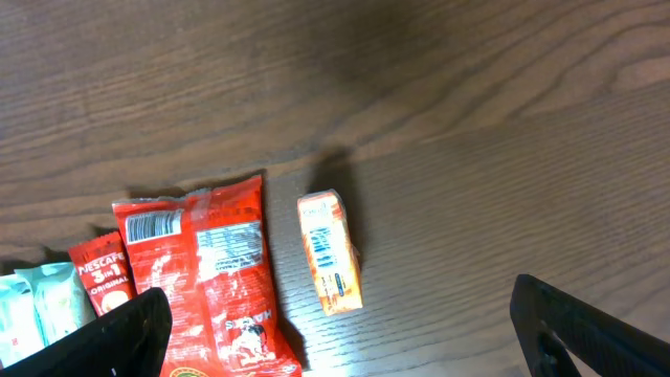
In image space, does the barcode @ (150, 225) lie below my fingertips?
No.
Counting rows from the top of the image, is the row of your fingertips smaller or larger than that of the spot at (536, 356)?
The row number is smaller for the fingertips.
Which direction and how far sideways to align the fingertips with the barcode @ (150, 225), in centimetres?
To line the gripper up with the barcode @ (150, 225), it needs to move 12.8 cm to the left.
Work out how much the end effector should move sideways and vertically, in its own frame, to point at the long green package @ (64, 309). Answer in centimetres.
The sideways and vertical offset from the gripper's axis to the long green package @ (64, 309) is 19.3 cm to the left and 10.9 cm down.
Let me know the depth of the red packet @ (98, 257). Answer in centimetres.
The distance from the camera to the red packet @ (98, 257) is 24.9 cm.
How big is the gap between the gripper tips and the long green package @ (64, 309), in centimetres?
The long green package @ (64, 309) sits 24.7 cm from the gripper's fingertips.
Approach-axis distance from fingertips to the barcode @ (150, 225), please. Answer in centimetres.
The remaining forward travel before the fingers are even with the barcode @ (150, 225) is 13.2 cm.
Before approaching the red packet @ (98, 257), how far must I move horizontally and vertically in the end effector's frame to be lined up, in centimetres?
To line the gripper up with the red packet @ (98, 257) in its own frame, it should move 17.3 cm to the left and 8.0 cm down.
